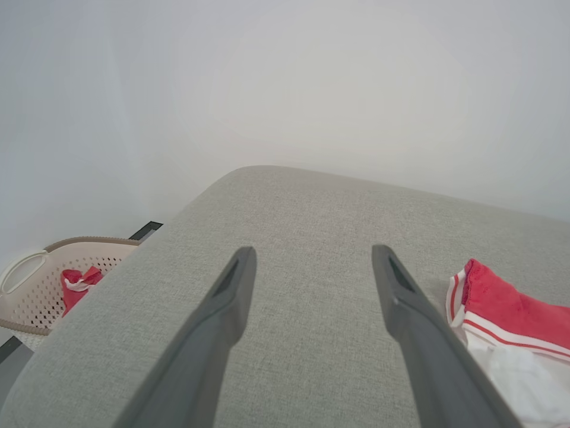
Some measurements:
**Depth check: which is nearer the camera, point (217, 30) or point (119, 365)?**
Point (119, 365)

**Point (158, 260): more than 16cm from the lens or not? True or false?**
True

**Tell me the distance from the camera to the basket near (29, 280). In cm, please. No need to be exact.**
62cm

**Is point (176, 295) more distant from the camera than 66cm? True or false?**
False

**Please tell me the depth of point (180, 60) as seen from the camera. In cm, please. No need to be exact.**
65cm

